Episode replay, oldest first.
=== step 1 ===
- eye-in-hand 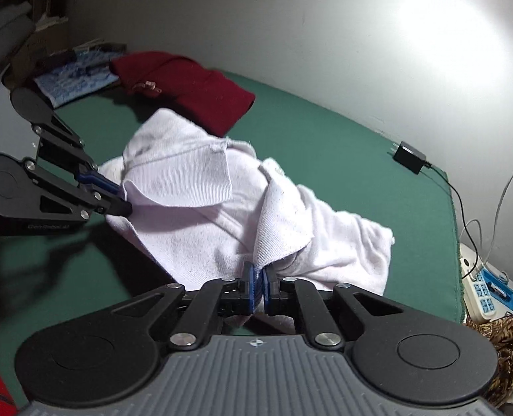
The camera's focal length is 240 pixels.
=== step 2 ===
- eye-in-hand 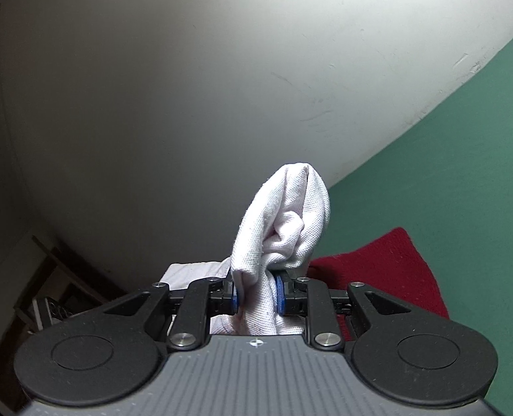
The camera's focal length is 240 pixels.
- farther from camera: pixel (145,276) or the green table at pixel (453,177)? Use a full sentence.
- Of pixel (145,276) and the green table at pixel (453,177), the more distant from the viewpoint is pixel (145,276).
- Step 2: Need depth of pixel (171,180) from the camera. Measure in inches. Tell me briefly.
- The range from the camera to pixel (171,180) is 25.2 inches.
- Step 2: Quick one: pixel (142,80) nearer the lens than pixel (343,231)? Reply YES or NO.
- NO.
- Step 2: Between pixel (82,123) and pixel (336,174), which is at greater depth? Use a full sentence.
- Comparing pixel (82,123) with pixel (336,174), the object at greater depth is pixel (82,123).
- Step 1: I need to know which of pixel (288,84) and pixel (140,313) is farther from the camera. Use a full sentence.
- Comparing pixel (140,313) and pixel (288,84), the more distant object is pixel (288,84).
